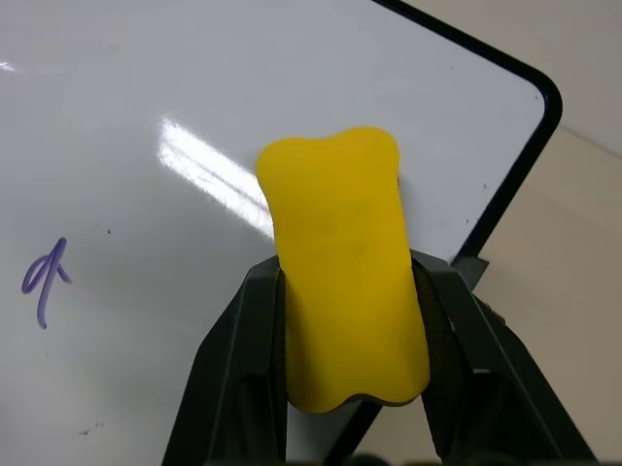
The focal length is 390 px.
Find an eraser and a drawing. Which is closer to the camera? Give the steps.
Eraser: pixel (340, 263), depth ≈ 8.8 cm
Drawing: pixel (43, 277), depth ≈ 11.8 cm
Depths: 8.8 < 11.8
Closer to the camera: eraser
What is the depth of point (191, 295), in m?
0.11
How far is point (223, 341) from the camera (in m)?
0.07
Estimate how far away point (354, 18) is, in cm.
12.7
